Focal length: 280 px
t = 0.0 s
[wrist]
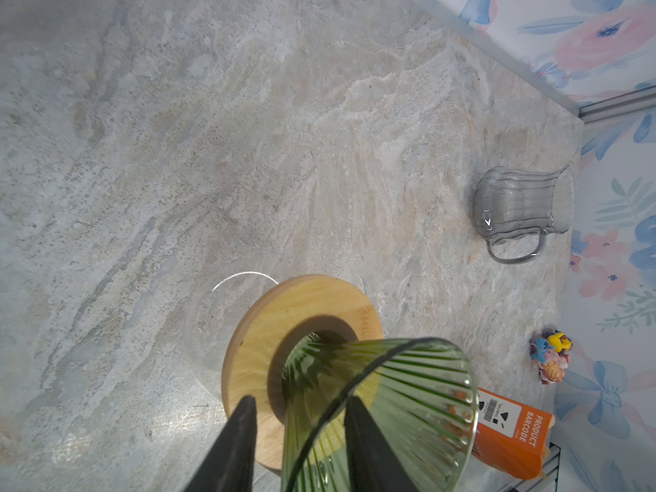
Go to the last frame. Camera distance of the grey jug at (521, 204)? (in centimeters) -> 38.7
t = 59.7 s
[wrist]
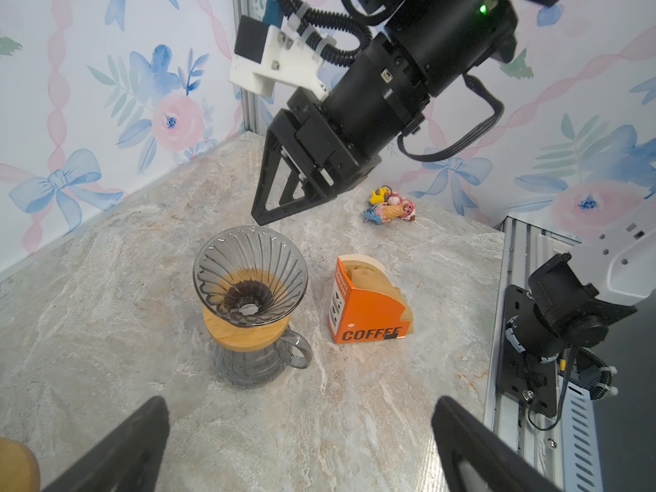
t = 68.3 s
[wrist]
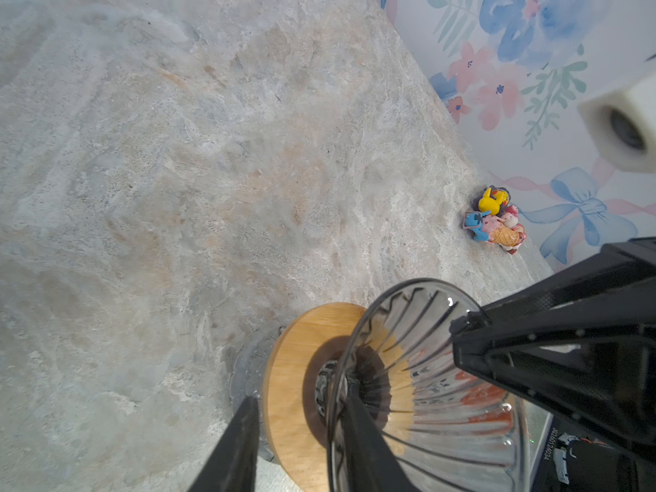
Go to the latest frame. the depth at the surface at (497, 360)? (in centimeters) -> 13.7
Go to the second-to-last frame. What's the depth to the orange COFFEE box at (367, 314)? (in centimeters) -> 37.4
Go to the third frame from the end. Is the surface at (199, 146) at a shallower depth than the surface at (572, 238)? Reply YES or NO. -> YES.
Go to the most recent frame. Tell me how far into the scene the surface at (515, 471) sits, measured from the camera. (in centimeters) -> 12.9
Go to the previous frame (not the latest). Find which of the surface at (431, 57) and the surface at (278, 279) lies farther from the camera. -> surface at (278, 279)
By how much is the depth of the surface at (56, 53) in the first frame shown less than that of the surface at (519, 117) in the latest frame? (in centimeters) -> 34.1
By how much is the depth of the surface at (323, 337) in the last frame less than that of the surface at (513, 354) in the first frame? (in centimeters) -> 38.1
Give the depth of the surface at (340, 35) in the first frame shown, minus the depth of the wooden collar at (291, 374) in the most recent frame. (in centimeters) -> 14.3
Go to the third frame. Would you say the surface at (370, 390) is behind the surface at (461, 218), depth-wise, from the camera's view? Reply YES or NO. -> NO.
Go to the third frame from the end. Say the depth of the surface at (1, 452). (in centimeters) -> 16.0
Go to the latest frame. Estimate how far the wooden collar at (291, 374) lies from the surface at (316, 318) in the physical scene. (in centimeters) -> 3.3
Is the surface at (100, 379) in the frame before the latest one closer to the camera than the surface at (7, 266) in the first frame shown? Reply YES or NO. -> NO.
